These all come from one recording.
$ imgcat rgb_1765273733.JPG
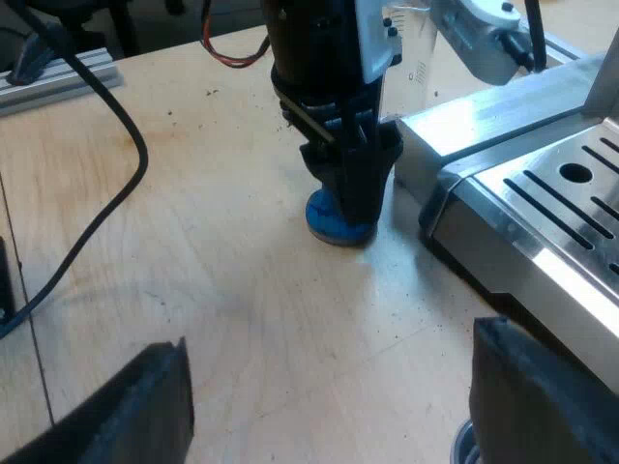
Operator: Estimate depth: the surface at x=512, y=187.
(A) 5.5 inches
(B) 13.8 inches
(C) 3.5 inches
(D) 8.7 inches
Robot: (B) 13.8 inches
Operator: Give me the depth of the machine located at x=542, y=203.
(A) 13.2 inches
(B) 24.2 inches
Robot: (A) 13.2 inches
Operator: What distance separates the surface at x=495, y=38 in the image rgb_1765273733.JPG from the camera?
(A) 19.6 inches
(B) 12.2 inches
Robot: (B) 12.2 inches
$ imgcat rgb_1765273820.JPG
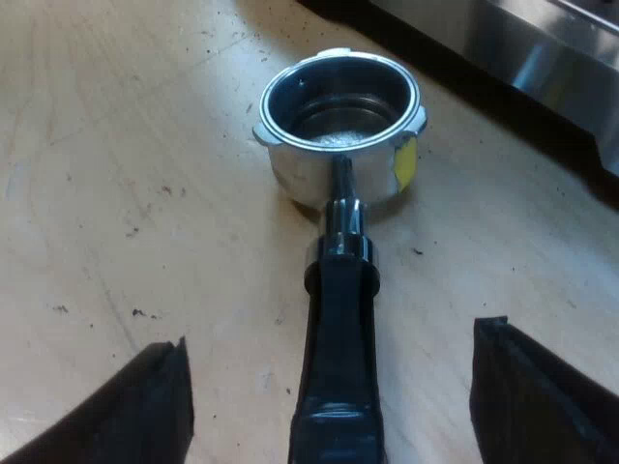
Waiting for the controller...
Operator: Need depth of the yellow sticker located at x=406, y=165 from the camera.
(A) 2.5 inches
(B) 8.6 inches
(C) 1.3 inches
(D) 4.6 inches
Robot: (B) 8.6 inches
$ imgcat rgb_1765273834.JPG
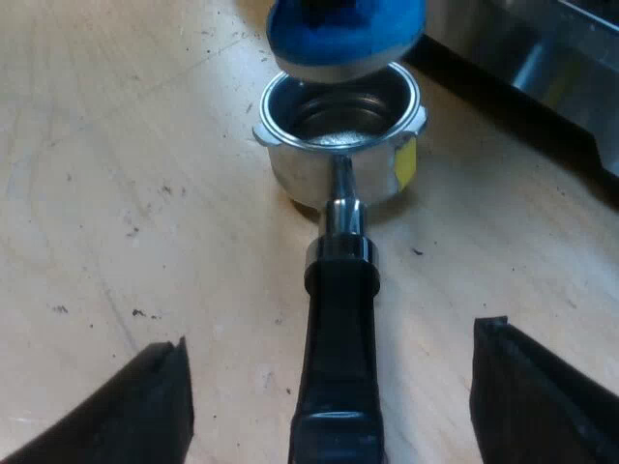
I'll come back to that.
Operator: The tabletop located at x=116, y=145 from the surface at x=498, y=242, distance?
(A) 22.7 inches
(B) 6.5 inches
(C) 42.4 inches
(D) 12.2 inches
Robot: (B) 6.5 inches
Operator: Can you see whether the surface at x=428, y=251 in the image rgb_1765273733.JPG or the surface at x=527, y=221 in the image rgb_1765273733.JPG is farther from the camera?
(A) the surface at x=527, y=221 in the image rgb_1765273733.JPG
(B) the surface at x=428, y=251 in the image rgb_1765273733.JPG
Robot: (B) the surface at x=428, y=251 in the image rgb_1765273733.JPG
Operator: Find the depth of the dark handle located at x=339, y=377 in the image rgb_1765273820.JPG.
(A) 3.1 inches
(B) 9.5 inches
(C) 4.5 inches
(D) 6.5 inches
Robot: (D) 6.5 inches
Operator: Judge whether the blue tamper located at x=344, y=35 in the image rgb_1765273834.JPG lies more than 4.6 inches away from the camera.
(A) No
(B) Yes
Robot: (B) Yes
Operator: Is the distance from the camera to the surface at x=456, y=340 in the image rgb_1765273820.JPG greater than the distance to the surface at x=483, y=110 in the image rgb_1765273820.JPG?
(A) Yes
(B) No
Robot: (B) No
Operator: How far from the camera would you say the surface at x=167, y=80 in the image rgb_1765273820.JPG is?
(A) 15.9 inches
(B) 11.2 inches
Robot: (B) 11.2 inches
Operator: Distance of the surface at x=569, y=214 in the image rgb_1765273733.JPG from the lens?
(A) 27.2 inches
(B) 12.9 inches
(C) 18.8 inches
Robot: (B) 12.9 inches
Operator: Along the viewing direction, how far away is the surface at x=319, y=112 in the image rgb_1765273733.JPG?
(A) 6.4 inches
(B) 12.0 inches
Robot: (B) 12.0 inches
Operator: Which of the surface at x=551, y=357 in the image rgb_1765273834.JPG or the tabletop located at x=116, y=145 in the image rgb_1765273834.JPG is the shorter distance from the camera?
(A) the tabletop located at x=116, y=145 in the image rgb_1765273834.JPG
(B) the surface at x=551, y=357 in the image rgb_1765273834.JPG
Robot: (B) the surface at x=551, y=357 in the image rgb_1765273834.JPG
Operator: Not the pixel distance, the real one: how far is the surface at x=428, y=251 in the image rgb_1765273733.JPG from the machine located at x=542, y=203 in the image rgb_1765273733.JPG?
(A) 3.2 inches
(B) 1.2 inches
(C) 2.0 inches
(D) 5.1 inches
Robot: (A) 3.2 inches
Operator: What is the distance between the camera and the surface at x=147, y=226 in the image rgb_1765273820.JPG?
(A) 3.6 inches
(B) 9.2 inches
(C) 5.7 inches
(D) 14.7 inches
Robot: (B) 9.2 inches
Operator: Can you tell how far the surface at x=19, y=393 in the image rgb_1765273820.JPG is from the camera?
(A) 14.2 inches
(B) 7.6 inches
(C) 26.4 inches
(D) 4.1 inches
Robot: (B) 7.6 inches
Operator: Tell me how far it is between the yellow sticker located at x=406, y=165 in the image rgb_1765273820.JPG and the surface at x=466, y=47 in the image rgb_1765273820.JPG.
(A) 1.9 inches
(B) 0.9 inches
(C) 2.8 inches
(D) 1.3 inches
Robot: (C) 2.8 inches
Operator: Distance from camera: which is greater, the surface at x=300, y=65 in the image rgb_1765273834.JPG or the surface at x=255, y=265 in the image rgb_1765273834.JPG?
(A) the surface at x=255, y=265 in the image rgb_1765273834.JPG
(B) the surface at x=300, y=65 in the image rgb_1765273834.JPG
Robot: (A) the surface at x=255, y=265 in the image rgb_1765273834.JPG
